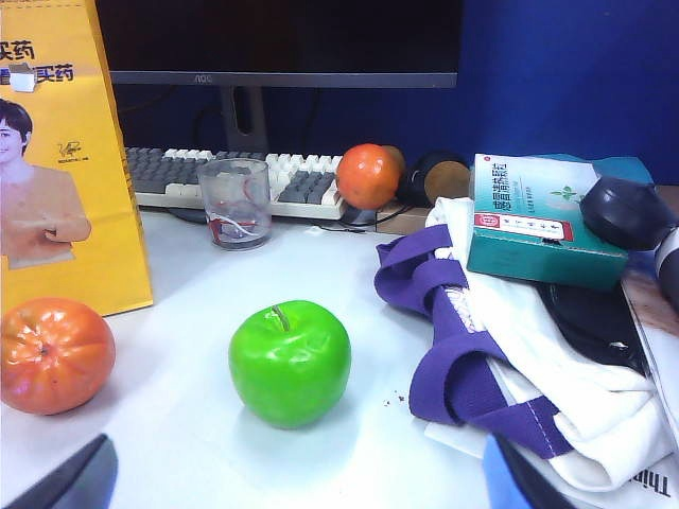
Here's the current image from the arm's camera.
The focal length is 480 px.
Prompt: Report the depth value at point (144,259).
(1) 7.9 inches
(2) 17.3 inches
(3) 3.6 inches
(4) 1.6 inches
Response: 2

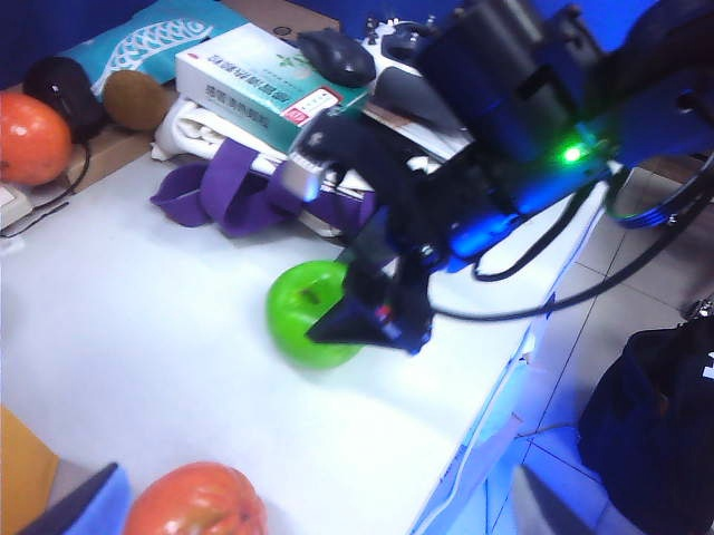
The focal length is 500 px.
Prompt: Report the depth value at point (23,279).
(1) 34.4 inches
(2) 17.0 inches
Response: 2

